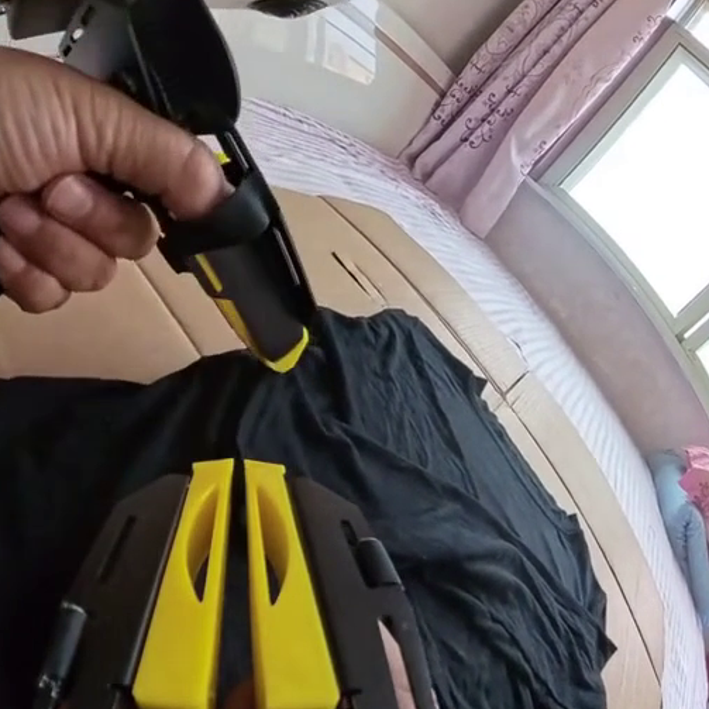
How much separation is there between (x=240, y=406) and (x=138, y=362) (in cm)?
10.2

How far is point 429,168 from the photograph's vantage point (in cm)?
260.6

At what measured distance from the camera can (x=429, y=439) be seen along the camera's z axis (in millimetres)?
535

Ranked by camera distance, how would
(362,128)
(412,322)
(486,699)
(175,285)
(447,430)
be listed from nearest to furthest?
(486,699), (175,285), (447,430), (412,322), (362,128)

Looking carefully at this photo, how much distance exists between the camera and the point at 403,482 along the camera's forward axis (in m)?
0.411

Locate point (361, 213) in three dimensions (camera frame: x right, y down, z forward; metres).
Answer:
(0.035, -0.410, 1.174)

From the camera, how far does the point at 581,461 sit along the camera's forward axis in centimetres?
102.7

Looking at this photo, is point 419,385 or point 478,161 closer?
point 419,385

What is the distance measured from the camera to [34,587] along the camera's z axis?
146 mm

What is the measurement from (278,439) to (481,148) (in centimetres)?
268.1

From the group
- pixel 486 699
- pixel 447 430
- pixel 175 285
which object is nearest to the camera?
pixel 486 699

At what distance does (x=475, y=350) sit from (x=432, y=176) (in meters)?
2.049

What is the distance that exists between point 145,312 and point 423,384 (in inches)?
16.62

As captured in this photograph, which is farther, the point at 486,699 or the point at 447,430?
the point at 447,430

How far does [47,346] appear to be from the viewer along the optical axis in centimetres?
27.0

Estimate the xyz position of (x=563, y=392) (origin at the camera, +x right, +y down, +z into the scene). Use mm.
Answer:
(815, 101, 1492)

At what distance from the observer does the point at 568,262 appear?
249.5 centimetres

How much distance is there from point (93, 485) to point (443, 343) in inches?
29.45

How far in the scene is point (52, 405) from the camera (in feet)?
0.738

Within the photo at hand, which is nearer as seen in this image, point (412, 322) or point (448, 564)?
point (448, 564)

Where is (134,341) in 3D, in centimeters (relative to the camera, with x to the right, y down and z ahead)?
(-19.9, -2.0, 33.3)

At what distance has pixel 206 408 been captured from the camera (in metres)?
0.307

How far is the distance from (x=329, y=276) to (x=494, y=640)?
600 mm
